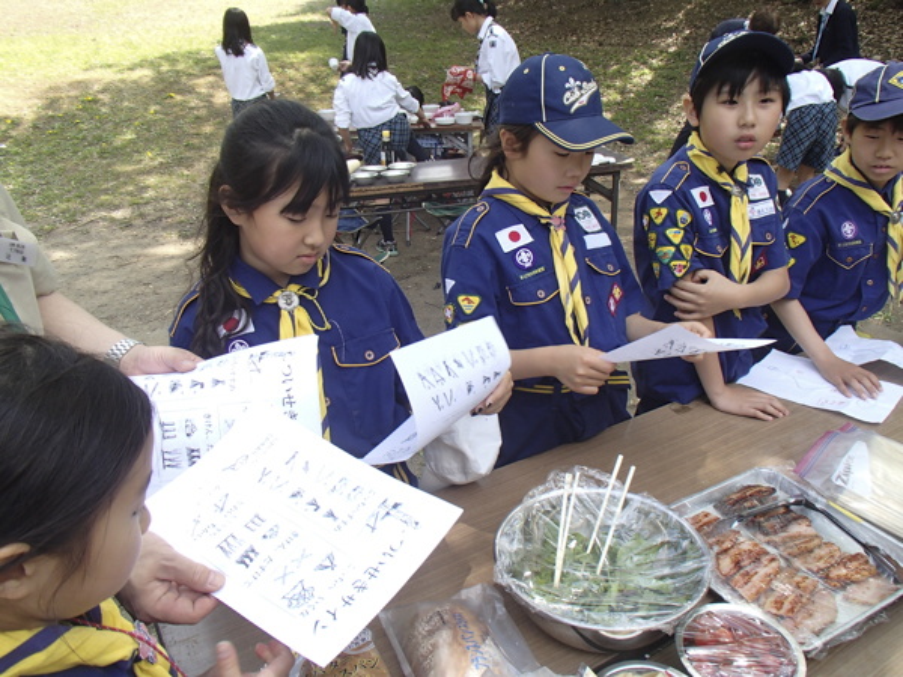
Out of the boy in blue scout shirt near <548, 262> and the paper with japanese writing near <298, 531>, which is closer in? Format: JSON
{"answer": "paper with japanese writing"}
Out of the scout cap with logo near <559, 103> and point <35, 528>, which is closer in? Format: JSON
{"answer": "point <35, 528>"}
Out of point <366, 346> and point <757, 199>, which is closer in? Format: JSON
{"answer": "point <366, 346>"}
At what distance from the camera does point <545, 140> appear, in inches? Format: JSON
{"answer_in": 42.4}
How far would I have to move to get from the scout cap with logo near <559, 103> to the paper with japanese writing near <298, 531> in a straight line, in inches? Format: JSON
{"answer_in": 27.3}
